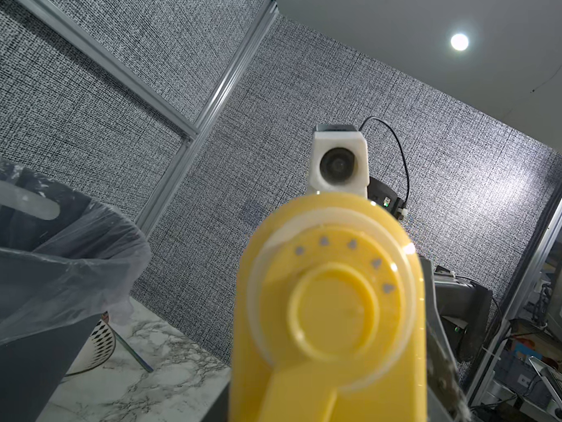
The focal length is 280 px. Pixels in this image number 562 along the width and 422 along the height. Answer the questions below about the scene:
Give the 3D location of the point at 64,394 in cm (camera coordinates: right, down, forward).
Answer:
(-31.3, 25.3, 45.2)

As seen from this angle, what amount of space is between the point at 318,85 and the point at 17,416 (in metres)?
0.837

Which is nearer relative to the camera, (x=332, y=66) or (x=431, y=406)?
(x=431, y=406)

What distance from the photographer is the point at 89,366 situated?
50.4cm

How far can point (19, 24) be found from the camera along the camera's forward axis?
49.0 centimetres

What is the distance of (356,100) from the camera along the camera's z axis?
79.7 cm

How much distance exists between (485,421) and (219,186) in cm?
192.1

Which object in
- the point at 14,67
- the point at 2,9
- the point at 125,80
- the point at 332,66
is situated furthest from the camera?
the point at 332,66

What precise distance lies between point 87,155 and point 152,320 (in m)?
0.383

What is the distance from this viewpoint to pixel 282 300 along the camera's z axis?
63 millimetres

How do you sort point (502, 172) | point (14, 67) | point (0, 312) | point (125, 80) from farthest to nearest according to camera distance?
1. point (502, 172)
2. point (125, 80)
3. point (14, 67)
4. point (0, 312)

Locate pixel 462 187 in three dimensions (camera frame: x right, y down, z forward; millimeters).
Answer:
(501, -61, 696)

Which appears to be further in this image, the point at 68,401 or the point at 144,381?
the point at 144,381

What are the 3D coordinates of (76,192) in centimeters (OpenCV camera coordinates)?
(-23.9, -2.0, 37.0)

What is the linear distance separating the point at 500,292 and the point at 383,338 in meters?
0.821

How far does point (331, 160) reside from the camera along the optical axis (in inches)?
6.06

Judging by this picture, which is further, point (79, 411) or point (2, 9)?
point (2, 9)

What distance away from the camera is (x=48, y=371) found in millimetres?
253

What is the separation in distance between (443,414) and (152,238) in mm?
914

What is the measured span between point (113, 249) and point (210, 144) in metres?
0.600

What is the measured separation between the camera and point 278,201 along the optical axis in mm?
813

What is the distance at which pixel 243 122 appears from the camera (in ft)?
2.860

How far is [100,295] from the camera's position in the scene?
0.800 ft
